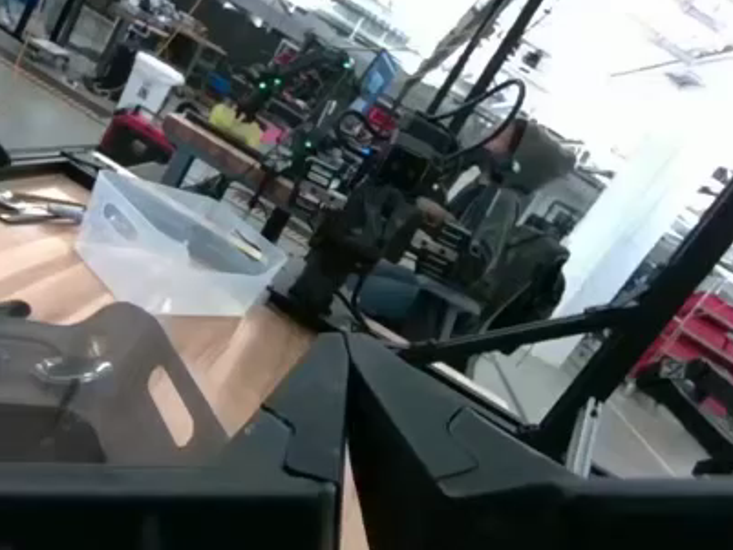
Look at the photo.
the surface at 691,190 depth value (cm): 458.5
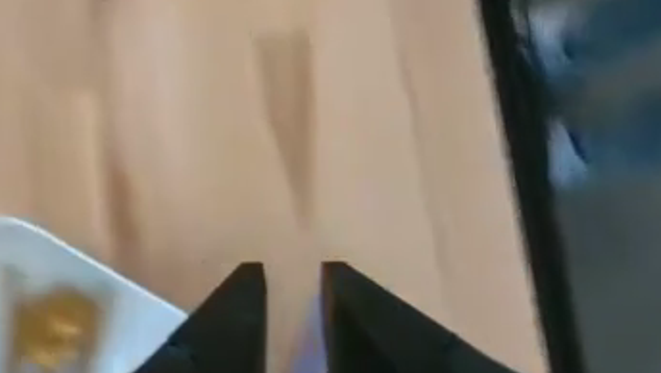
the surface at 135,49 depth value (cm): 34.4
